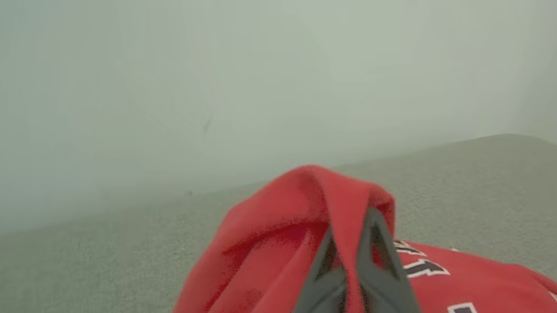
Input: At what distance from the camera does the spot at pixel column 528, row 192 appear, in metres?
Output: Approximately 0.402m.
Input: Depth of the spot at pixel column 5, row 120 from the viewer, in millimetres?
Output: Approximately 428mm.
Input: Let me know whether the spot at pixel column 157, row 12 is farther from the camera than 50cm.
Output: No.
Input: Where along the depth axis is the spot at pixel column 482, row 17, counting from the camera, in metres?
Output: Approximately 0.573m.
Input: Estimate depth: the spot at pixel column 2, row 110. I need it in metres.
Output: Approximately 0.423m.
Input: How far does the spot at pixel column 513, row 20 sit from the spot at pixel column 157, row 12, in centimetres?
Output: Approximately 52.4cm.
